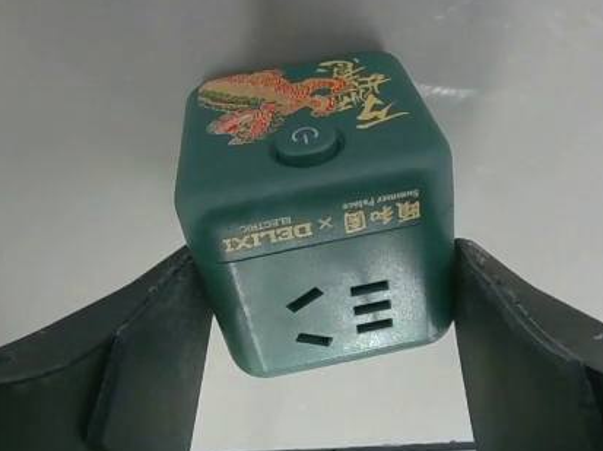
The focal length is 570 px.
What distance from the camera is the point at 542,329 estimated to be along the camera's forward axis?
0.09 metres

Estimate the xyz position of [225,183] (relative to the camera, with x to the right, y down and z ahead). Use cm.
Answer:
(-1.5, -0.8, 11.3)

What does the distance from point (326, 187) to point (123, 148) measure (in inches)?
2.98

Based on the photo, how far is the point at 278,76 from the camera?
0.14 metres

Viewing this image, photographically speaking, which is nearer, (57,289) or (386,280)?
(386,280)

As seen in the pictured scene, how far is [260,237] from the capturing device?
0.377 ft

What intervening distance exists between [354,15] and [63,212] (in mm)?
102

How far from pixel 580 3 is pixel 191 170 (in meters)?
0.11

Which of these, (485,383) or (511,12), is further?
(511,12)

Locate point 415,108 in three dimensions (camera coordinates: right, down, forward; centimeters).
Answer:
(2.5, -2.6, 12.2)

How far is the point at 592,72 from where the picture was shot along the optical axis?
160 mm

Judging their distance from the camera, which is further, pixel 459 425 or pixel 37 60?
pixel 459 425

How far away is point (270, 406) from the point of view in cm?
24.7

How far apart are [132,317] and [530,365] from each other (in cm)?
6.3

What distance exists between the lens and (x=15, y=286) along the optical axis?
0.19 m

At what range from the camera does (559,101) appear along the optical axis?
0.17 meters

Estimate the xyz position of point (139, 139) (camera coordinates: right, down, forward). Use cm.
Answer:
(-4.5, -2.4, 15.9)

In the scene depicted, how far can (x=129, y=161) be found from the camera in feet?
0.54

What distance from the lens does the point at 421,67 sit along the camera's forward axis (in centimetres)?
15.4

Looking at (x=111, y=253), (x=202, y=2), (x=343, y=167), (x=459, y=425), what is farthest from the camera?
(x=459, y=425)

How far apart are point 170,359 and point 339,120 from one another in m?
0.06

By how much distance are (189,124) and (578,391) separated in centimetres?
9.9

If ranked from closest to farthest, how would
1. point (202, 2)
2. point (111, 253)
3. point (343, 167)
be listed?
point (343, 167) → point (202, 2) → point (111, 253)
